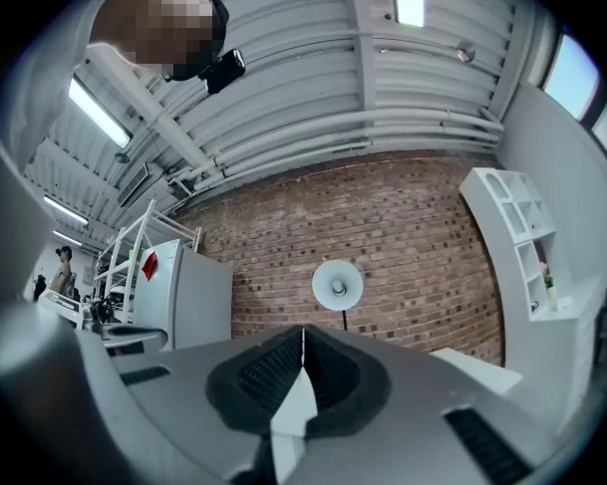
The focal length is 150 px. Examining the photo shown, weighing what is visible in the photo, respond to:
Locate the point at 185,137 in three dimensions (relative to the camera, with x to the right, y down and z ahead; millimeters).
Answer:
(-1270, -1146, 1200)

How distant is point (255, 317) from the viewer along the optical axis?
41.01 inches

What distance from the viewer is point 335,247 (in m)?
1.088

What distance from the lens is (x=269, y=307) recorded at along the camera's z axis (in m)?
1.045

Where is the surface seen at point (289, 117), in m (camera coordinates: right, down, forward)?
(-0.144, -1.287, 1.287)

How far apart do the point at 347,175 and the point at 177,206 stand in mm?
2159

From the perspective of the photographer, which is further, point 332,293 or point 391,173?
point 391,173

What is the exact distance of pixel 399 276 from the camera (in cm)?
89.7

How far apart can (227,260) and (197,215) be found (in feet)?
2.996

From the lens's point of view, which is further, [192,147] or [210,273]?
[192,147]

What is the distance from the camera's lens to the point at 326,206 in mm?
1238

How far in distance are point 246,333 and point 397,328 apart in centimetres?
107.6

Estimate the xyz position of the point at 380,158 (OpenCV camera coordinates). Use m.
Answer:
(0.761, -0.842, 1.301)

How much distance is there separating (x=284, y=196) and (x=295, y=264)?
67.4 centimetres

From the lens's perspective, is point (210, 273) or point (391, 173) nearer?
point (210, 273)

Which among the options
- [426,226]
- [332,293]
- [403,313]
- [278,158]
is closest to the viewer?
[332,293]

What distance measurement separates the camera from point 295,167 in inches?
59.66

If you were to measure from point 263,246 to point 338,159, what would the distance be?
1135 mm

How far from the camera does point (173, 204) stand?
1.684 meters

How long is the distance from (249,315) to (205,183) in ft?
4.779

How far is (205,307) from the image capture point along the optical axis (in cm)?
80.9

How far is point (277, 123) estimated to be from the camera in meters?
1.344

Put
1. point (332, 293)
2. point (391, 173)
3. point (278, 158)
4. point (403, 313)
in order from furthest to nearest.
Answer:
point (278, 158) → point (391, 173) → point (403, 313) → point (332, 293)
